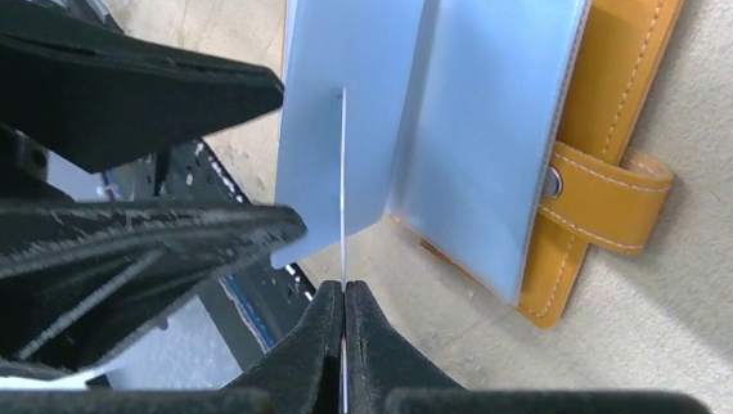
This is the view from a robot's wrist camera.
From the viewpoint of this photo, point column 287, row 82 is sixteen centimetres away.
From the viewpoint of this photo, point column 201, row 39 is thirty-two centimetres away.
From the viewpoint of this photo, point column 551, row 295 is sixteen centimetres away.
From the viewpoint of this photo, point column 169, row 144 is seventeen centimetres away.
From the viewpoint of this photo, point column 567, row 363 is eighteen centimetres away.
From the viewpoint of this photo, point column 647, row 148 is fourteen centimetres away.
